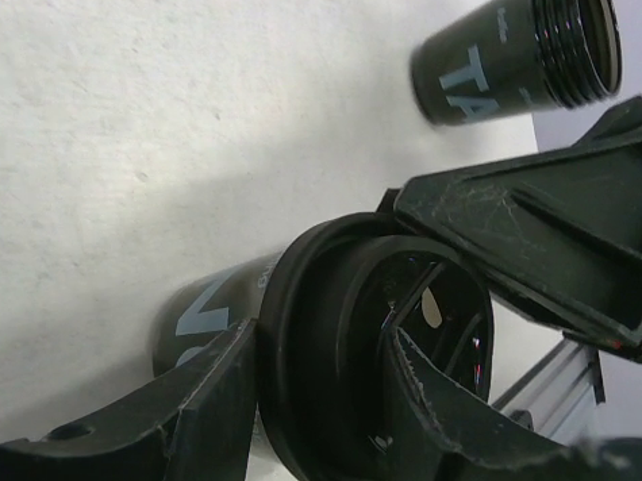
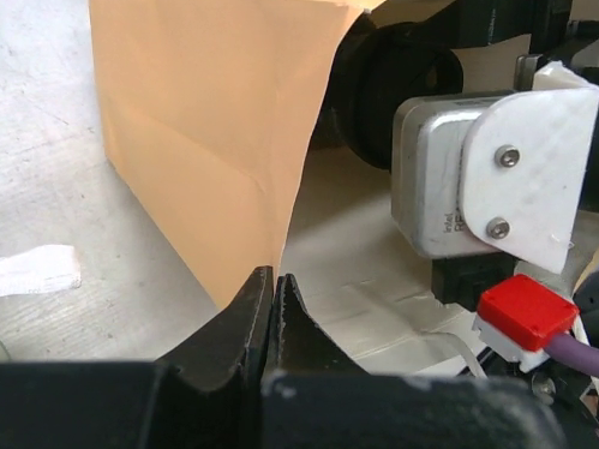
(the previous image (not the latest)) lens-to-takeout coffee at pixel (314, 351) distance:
13.4 cm
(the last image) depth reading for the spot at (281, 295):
11.9 cm
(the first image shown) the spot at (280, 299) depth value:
13.8 cm
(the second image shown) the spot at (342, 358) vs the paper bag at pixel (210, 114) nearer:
The spot at (342, 358)
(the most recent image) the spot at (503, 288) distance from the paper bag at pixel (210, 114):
10.3 cm
